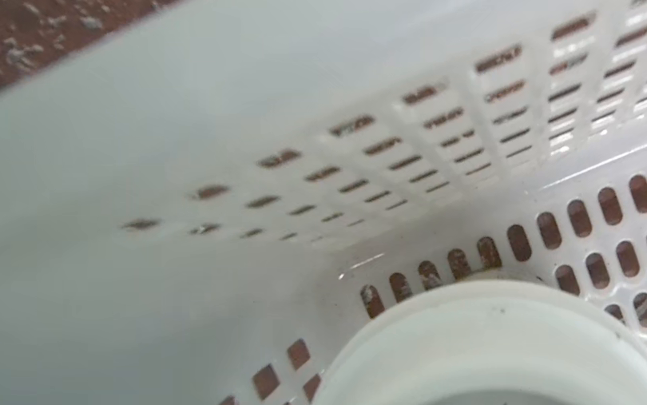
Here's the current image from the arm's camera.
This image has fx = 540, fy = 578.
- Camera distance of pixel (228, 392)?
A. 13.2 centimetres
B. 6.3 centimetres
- A
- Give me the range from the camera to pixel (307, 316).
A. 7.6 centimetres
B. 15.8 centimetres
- B
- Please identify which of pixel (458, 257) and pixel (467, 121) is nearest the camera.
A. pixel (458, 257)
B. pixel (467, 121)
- B
